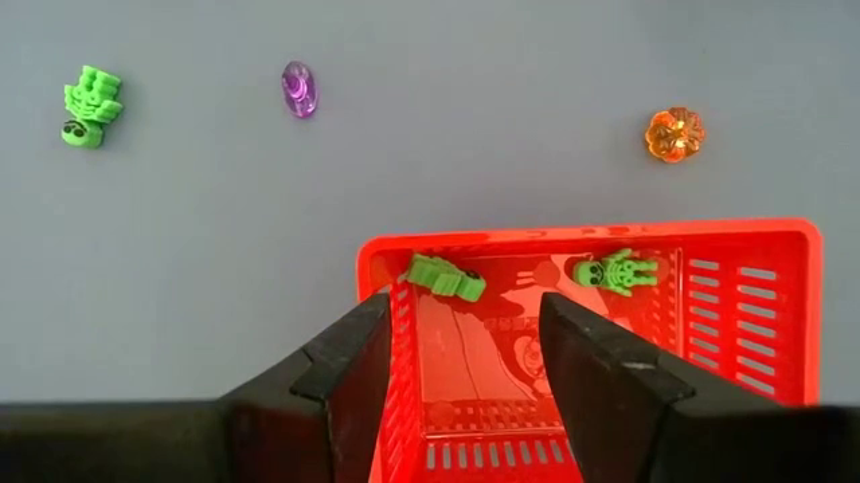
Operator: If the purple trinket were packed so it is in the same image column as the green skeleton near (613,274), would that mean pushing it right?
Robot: yes
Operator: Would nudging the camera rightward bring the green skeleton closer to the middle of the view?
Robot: yes
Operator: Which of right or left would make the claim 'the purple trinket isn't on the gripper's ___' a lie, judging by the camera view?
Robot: left
